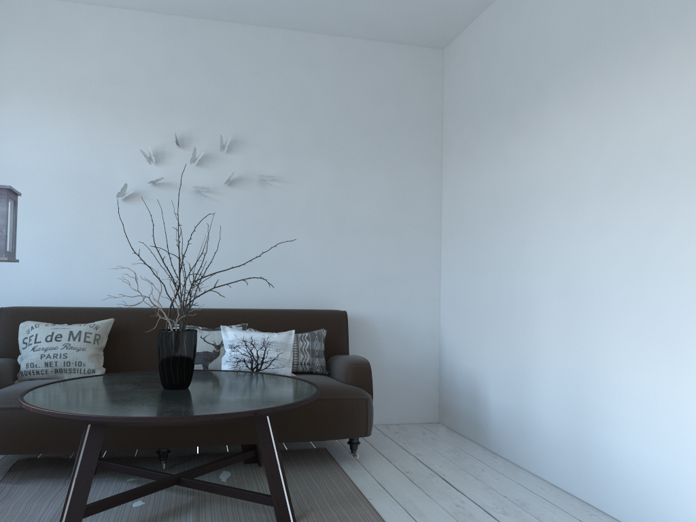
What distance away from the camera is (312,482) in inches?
118

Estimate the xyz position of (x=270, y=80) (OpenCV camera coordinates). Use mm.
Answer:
(-546, -1345, 4231)

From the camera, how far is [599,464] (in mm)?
2727

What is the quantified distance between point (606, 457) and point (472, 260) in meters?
1.65

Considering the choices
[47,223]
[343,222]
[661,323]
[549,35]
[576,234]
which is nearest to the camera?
[661,323]

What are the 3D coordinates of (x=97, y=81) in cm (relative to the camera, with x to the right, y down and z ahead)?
(-164, -124, 394)

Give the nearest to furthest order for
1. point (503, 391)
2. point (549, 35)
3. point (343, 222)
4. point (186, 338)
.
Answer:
point (186, 338) → point (549, 35) → point (503, 391) → point (343, 222)

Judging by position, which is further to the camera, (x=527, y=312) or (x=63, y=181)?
(x=63, y=181)

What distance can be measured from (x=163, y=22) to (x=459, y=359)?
3045 millimetres

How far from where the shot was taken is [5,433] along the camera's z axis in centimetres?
287

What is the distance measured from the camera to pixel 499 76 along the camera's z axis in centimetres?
371

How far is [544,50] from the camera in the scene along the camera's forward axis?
3.25m

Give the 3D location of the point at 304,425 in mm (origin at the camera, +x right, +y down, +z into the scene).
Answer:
(-235, 824, 3230)

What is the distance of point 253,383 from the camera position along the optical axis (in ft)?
9.82

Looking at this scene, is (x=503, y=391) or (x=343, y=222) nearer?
(x=503, y=391)

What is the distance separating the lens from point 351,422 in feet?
10.9

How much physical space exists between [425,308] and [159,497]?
7.76ft

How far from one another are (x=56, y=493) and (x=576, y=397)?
248 centimetres

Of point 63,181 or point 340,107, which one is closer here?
point 63,181

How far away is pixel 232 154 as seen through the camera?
4.15 metres

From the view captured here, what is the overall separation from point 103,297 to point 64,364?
0.65 m

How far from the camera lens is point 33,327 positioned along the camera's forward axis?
348 cm

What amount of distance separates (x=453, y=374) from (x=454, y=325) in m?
0.35
